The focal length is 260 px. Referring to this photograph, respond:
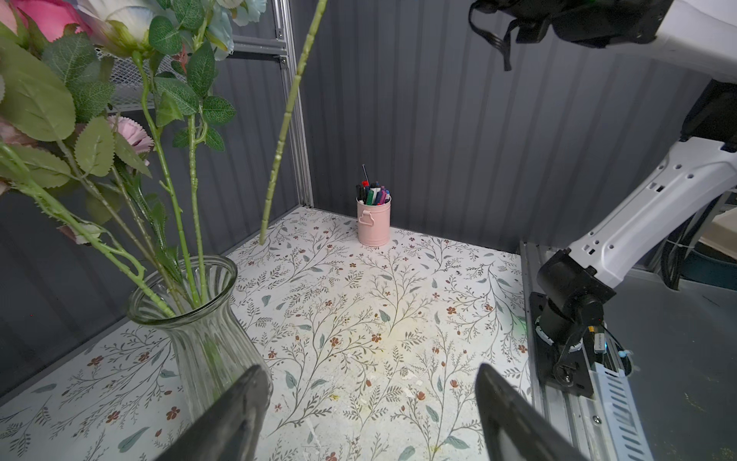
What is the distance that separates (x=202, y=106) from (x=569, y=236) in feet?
2.696

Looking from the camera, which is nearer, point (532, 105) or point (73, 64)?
point (73, 64)

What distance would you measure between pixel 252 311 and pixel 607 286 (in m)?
0.595

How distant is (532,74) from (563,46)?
0.206ft

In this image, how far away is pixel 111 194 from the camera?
9.96 inches

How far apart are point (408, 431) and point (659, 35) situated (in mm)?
473

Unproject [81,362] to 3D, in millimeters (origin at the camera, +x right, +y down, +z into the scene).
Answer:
(-479, 205, 428)

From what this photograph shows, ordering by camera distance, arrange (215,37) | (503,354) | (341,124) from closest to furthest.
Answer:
(215,37)
(503,354)
(341,124)

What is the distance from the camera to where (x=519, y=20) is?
0.775ft

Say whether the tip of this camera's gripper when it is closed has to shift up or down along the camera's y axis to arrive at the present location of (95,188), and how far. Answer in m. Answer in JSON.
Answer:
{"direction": "up", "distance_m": 0.086}

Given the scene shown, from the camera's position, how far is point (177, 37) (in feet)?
0.893

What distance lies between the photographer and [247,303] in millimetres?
536

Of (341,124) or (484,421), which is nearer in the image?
(484,421)

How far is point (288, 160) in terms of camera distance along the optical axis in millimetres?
861

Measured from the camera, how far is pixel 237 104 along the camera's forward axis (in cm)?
65.8

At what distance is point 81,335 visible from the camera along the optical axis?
0.467 meters

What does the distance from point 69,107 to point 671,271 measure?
3.278ft

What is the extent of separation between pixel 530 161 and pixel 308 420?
688 mm

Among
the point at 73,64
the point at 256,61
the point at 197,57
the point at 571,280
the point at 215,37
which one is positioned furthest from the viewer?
the point at 256,61

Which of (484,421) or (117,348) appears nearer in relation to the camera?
(484,421)

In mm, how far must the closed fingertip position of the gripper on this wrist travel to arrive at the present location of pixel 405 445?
319

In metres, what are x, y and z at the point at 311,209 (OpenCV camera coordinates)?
(-0.200, -0.066, 0.901)

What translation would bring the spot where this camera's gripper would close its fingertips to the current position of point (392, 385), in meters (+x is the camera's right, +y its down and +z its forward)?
(0.036, 0.173, 0.300)

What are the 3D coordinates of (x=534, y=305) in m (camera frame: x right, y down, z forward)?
(0.332, 0.141, 0.513)

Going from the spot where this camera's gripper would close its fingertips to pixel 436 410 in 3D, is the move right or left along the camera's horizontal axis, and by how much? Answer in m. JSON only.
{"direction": "right", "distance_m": 0.096}

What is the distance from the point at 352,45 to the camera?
68.6 cm

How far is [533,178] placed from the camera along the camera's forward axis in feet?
2.126
